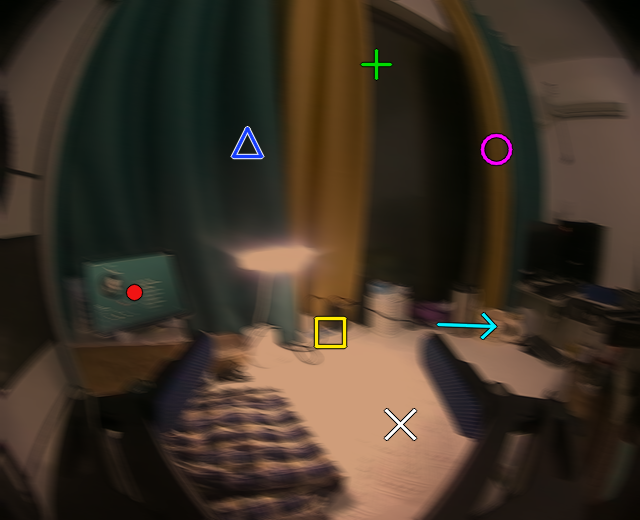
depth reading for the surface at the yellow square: 0.716 m
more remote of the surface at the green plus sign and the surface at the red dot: the surface at the green plus sign
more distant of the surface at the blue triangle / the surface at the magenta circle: the surface at the magenta circle
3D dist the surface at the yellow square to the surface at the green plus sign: 1.129 m
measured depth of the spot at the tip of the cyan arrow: 0.555 m
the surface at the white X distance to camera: 0.356 m
